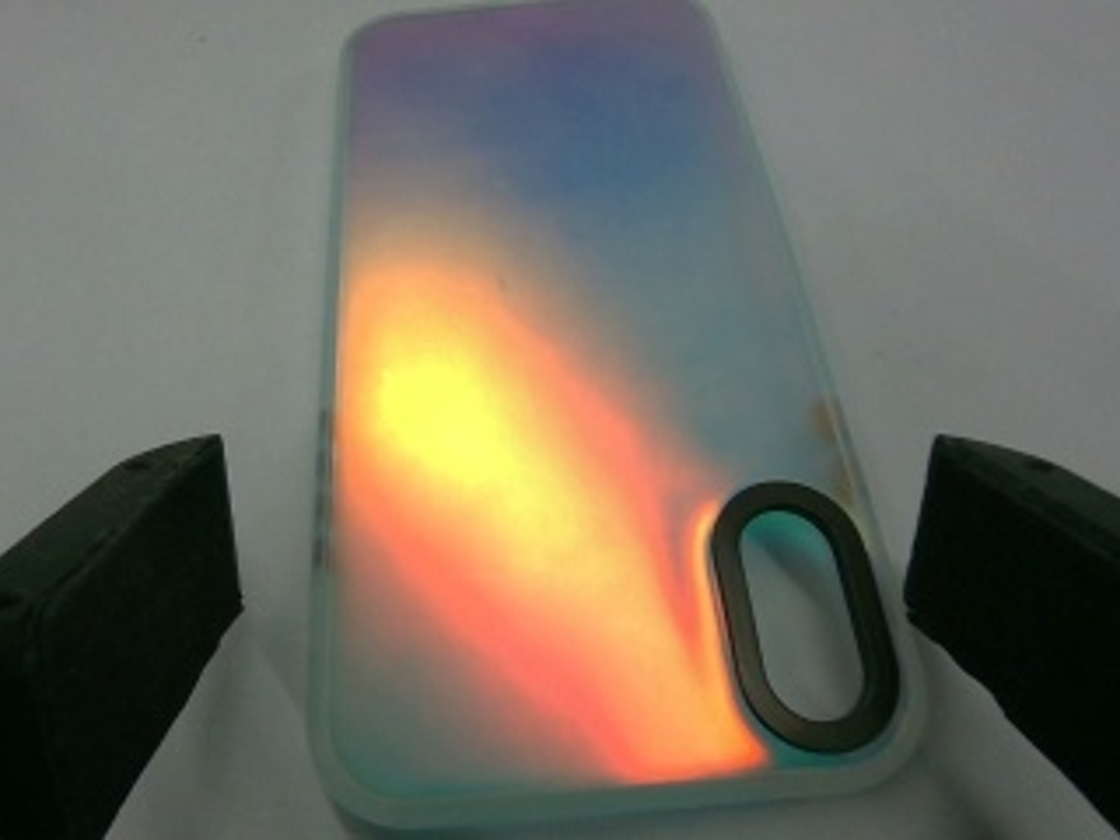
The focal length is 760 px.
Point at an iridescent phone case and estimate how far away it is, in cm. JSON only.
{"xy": [589, 446], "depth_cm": 11.7}
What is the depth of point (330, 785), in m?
0.097
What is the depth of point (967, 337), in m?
0.125
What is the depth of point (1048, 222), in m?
0.137
